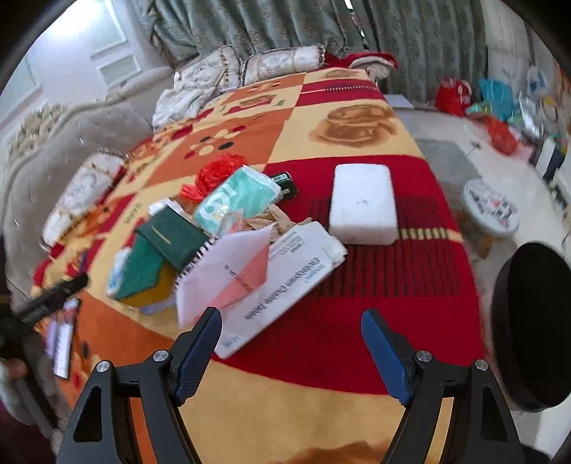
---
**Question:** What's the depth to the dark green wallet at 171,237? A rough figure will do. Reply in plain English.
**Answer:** Relative to the camera, the dark green wallet at 171,237 sits at a depth of 19 centimeters.

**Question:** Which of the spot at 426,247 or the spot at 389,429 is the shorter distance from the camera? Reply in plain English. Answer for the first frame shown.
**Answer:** Checking the spot at 426,247 against the spot at 389,429, the one with less depth is the spot at 389,429.

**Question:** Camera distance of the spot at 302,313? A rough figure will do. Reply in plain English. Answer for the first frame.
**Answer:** The spot at 302,313 sits 17 centimeters from the camera.

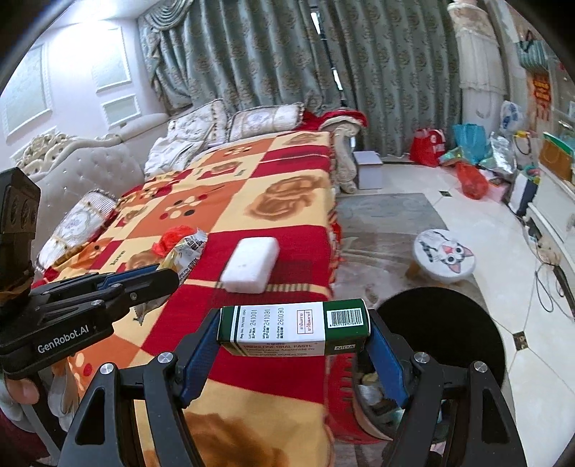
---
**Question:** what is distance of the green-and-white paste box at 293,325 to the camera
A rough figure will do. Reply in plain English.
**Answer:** The green-and-white paste box at 293,325 has a depth from the camera of 10 centimeters.

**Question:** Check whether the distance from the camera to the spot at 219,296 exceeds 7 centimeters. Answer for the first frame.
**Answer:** Yes.

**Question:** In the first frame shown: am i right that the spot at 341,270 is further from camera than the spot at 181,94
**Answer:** No.

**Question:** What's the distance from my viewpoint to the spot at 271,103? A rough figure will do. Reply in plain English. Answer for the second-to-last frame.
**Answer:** The distance from the camera to the spot at 271,103 is 51 centimeters.

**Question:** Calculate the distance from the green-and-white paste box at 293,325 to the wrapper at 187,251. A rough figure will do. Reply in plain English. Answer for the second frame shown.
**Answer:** The distance separating the green-and-white paste box at 293,325 and the wrapper at 187,251 is roughly 10 centimeters.

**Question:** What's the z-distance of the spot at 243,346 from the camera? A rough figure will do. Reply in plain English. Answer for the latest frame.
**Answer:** In camera coordinates, the spot at 243,346 has a depth of 10 centimeters.

